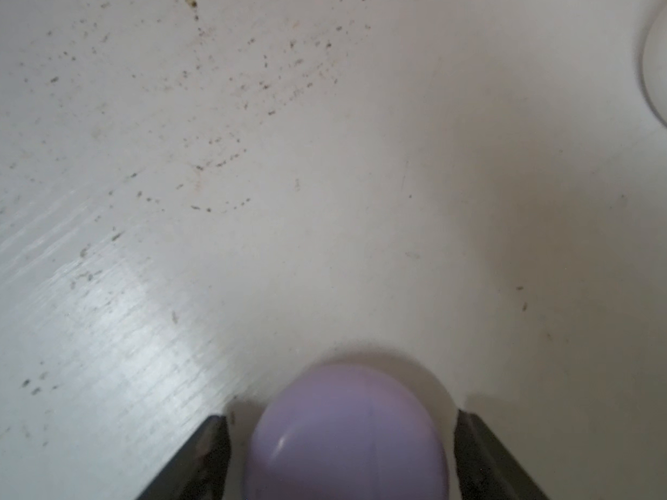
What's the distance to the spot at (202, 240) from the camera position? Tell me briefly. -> Somewhere near 0.102 m.
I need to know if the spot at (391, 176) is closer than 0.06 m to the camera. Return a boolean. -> False
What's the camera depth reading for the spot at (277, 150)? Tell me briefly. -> Around 0.104 m.
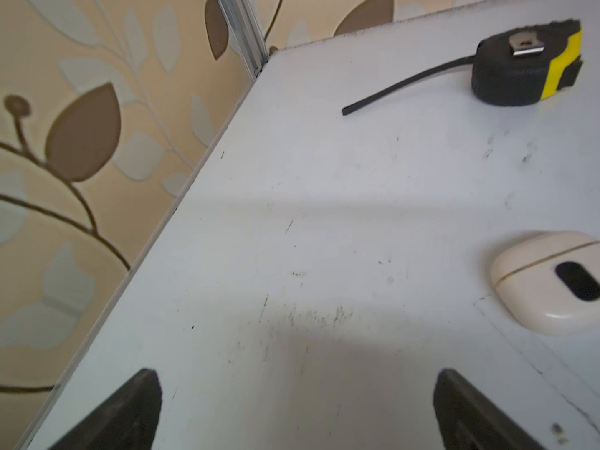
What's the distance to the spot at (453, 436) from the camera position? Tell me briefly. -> Somewhere near 0.085 m.
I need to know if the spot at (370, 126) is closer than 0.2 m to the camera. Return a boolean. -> False
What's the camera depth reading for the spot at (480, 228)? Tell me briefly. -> Around 0.183 m.
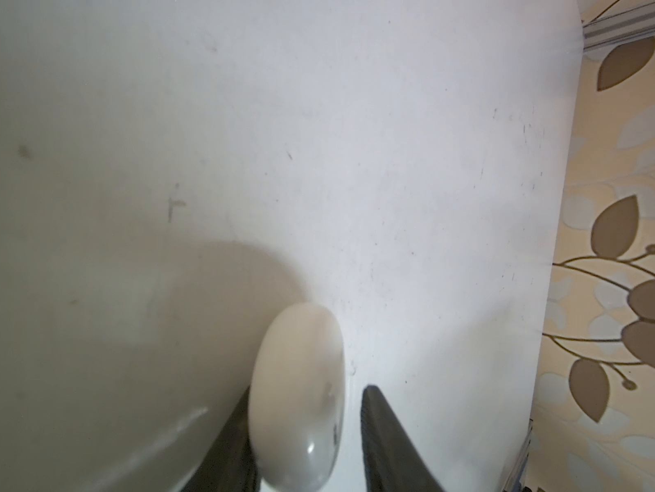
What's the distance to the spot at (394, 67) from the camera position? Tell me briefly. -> Somewhere near 0.130 m.
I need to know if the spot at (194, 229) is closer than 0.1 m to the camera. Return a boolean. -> True
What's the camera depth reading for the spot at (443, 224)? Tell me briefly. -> Around 0.185 m.
